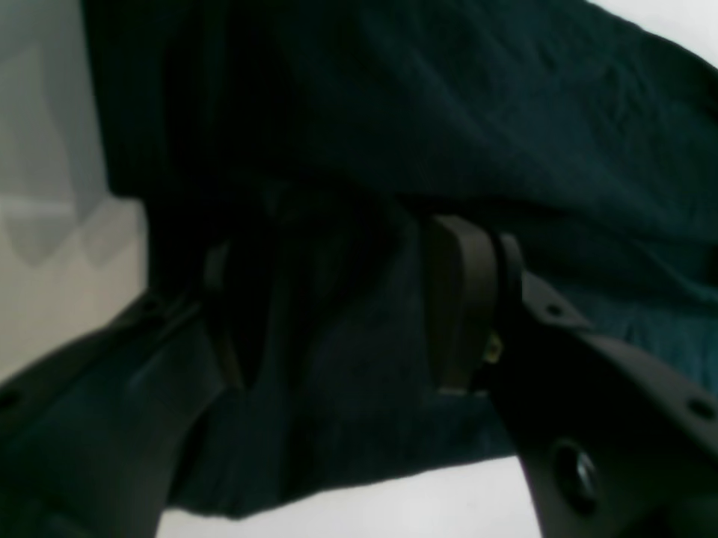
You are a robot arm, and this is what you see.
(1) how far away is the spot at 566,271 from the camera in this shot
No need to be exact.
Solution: Around 17 cm.
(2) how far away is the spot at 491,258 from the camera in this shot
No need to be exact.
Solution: Around 9 cm.
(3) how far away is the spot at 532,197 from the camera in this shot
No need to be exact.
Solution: Around 14 cm.
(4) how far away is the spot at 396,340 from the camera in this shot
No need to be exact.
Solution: Around 14 cm.
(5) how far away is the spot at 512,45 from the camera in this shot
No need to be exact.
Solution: Around 15 cm.
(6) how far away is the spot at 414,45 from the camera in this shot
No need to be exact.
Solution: Around 11 cm.
